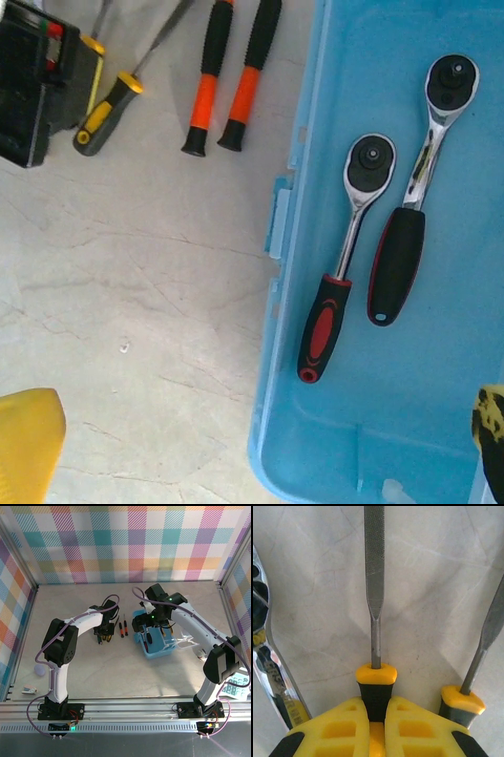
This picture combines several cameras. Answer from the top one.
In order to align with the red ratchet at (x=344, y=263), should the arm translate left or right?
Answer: Right
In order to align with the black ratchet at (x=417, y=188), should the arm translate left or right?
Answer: Right
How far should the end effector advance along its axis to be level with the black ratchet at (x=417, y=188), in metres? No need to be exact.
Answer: 0.15 m
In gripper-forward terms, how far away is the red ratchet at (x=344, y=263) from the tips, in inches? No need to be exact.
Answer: 6 in
